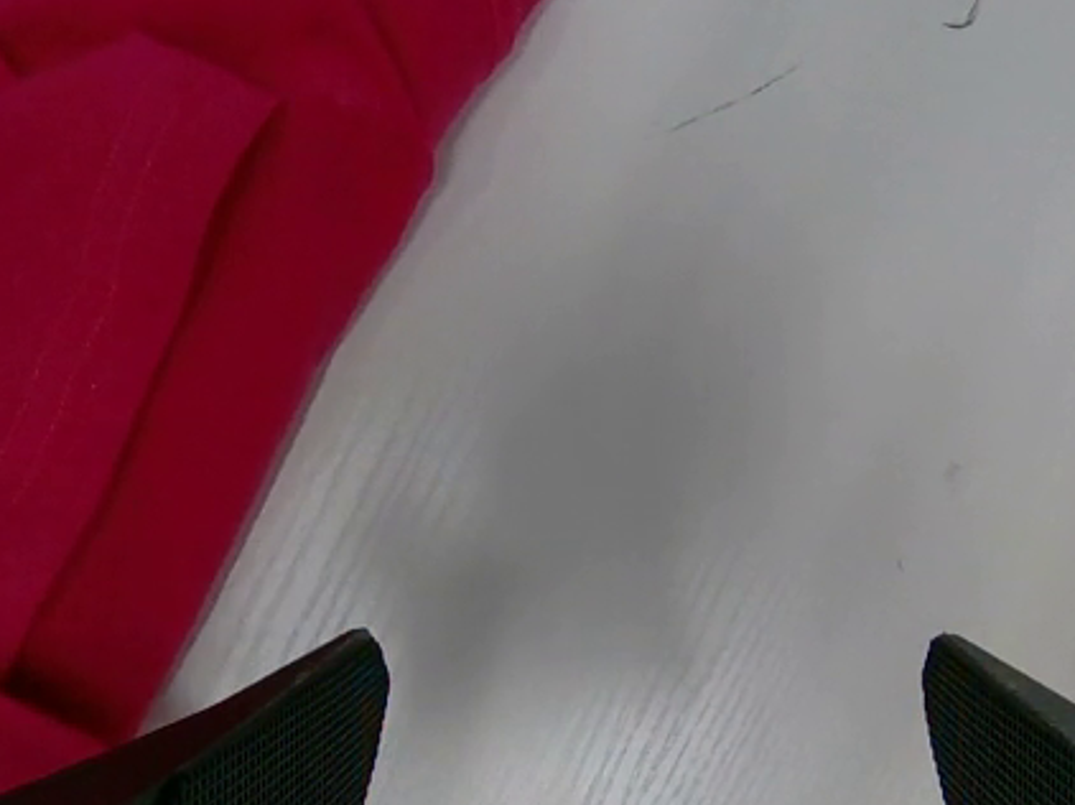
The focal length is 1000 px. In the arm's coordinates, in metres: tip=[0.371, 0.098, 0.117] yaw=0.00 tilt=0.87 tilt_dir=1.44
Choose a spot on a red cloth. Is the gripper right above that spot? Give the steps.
Red cloth: at (138, 146)
Spot straight below the gripper: (591, 605)
Offset right in the image ≈ -0.104 m
Offset up in the image ≈ 0.104 m
Image right, in the arm's axes = (cos(yaw), sin(yaw)) = (cos(0.00), sin(0.00)) = (1.000, 0.000)
Image up, in the arm's axes = (-sin(yaw), cos(yaw)) = (0.000, 1.000)
Move = offset right × image right + offset up × image up = -0.104 × (1.000, 0.000) + 0.104 × (0.000, 1.000) = (-0.104, 0.104) m
Goal = tip + move = (0.371, 0.098) + (-0.104, 0.104) = (0.267, 0.202) m
Length of the move = √((-0.104)² + 0.104²) = 0.147 m
Lined up (within 0.02 m)? 0.147 ≥ 0.02, so no
